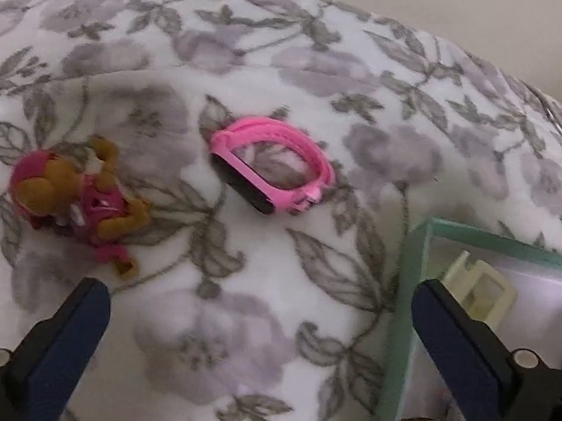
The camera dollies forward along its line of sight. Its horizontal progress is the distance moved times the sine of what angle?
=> 25 deg.
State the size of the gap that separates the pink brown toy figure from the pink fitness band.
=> 4.2 cm.
